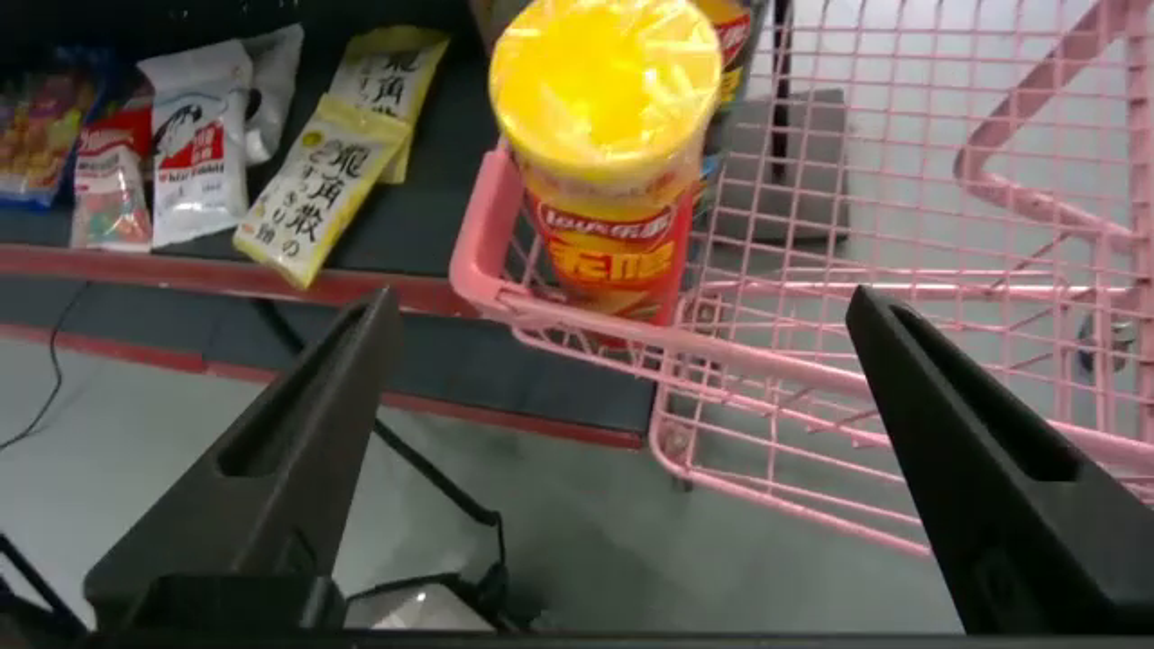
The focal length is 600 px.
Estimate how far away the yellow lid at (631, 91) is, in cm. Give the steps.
Real size ~ 6.5 cm
Edges: (491, 91), (716, 91)
Size in pixels = 716 - 491 = 225 px
Depth = focal length * real size / size in pixels = 600 * 6.5 / 225 = 17.3 cm
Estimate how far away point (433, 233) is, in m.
0.563
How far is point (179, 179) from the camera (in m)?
0.647
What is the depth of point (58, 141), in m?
0.743
